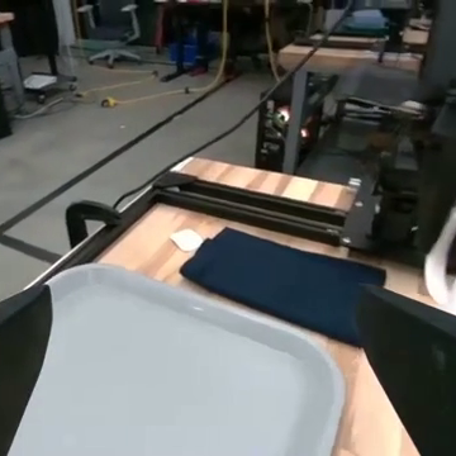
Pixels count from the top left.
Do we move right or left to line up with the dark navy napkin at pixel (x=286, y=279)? right
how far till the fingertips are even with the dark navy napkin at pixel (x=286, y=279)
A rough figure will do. 37 centimetres
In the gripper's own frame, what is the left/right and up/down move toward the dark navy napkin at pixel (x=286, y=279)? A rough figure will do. 14 centimetres right, 18 centimetres down
